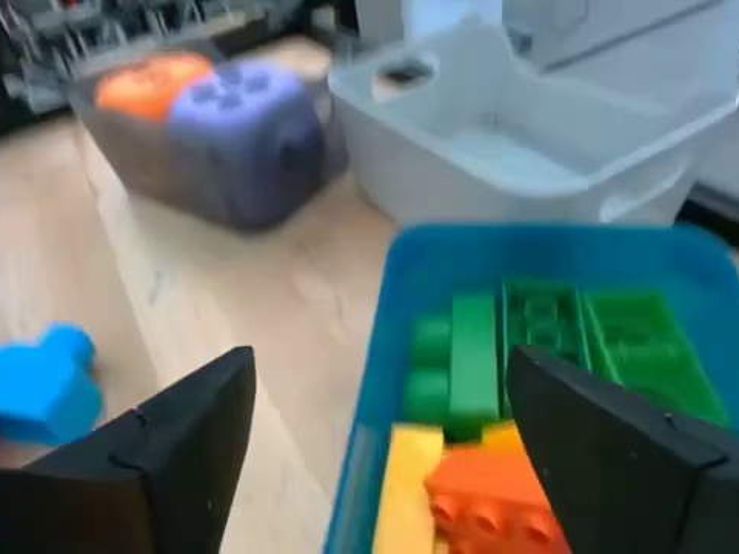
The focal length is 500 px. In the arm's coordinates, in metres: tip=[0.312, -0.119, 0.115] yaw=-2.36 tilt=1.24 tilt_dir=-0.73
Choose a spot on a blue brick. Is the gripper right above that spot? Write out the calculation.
Blue brick: pixel (26, 390)
Spot straight below the gripper: (406, 519)
Offset right in the picture ~ -0.171 m
Offset up in the picture ~ 0.076 m
Picture right, in the arm's axes = (cos(yaw), sin(yaw)) = (cos(-2.36), sin(-2.36)) = (-0.710, -0.704)
Picture up, in the arm's axes = (-sin(yaw), cos(yaw)) = (0.704, -0.710)
Move = offset right * picture right + offset up * picture up = -0.171 * (-0.710, -0.704) + 0.076 * (0.704, -0.710) = (0.175, 0.066) m
New position = tip + move = (0.312, -0.119) + (0.175, 0.066) = (0.487, -0.053) m
Length of the move = sqrt(0.175**2 + 0.066**2) = 0.187 m
Lined up (within 0.02 m)? 0.187 >= 0.02, so no
